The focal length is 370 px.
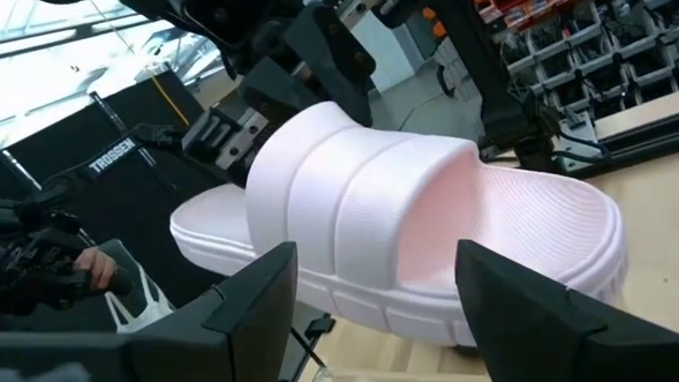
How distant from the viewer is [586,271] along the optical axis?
0.127 m

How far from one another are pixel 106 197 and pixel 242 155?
7.175ft

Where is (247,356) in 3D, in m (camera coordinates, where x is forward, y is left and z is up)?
(0.066, 0.016, -0.029)

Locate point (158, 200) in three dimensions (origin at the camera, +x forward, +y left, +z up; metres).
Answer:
(2.226, 1.086, -0.055)

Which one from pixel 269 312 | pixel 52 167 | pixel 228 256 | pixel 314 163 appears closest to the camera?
pixel 269 312

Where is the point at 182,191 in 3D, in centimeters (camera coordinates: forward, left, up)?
(232.4, 98.0, 0.0)

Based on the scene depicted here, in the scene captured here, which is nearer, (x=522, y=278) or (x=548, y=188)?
(x=522, y=278)

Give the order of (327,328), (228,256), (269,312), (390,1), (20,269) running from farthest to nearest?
1. (327,328)
2. (20,269)
3. (390,1)
4. (228,256)
5. (269,312)

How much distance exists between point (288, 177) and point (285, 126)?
0.028 m

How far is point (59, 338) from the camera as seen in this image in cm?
3.5

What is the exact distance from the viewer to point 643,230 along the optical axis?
0.427 meters

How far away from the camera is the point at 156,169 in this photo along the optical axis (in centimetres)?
226.1

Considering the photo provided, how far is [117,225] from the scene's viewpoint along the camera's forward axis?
2053 mm

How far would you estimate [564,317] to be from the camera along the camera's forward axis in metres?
0.062

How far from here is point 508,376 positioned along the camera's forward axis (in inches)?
3.09

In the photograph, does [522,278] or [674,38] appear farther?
[674,38]

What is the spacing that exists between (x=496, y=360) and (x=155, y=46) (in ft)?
14.726

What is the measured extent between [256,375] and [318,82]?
0.180m

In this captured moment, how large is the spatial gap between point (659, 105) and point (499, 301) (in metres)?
0.725

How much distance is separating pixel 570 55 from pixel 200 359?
2.277 meters

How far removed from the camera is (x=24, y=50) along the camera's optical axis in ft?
10.487

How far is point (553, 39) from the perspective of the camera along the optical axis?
1.871 m

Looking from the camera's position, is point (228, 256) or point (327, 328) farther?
point (327, 328)
